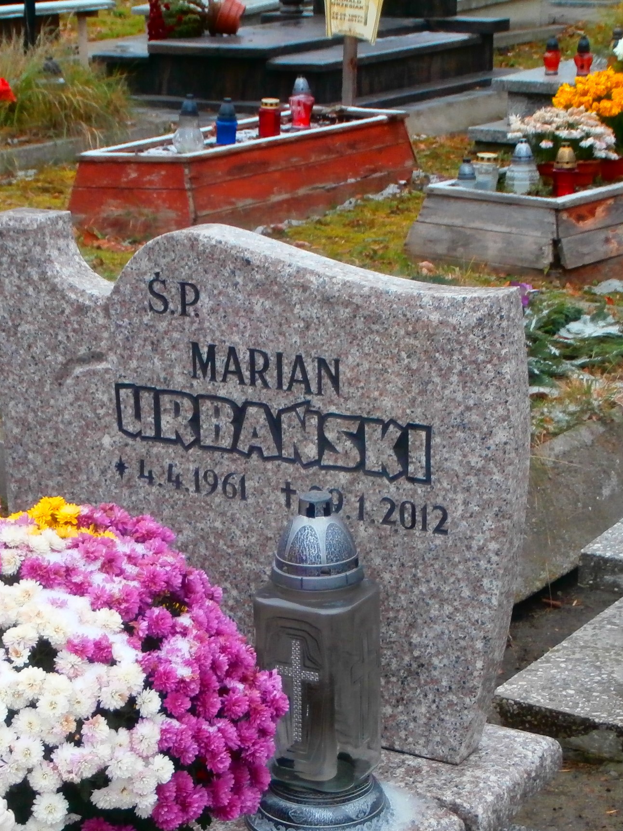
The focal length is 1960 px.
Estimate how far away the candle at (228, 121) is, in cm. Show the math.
Edges: (226, 98), (226, 145)
Real size ≈ 18.0 cm
Size in pixels = 145 − 98 = 47 px
Distance from the camera = focal length × real size / size in pixels = 1960 × 18.0 / 47 = 750.6 cm
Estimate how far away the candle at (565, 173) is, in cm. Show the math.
Edges: (566, 144), (560, 196)
Real size ≈ 18.9 cm
Size in pixels = √((566 − 560)² + (196 − 144)²) = 52 px
Distance from the camera = focal length × real size / size in pixels = 1960 × 18.9 / 52 = 712.4 cm
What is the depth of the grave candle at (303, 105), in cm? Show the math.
Edges: (304, 77), (295, 128)
Real size ≈ 21.3 cm
Size in pixels = √((304 − 295)² + (128 − 77)²) = 52 px
Distance from the camera = focal length × real size / size in pixels = 1960 × 21.3 / 52 = 802.8 cm
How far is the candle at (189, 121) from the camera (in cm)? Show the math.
Edges: (188, 96), (198, 150)
Real size ≈ 21.1 cm
Size in pixels = √((198 − 188)² + (150 − 96)²) = 55 px
Distance from the camera = focal length × real size / size in pixels = 1960 × 21.1 / 55 = 751.9 cm
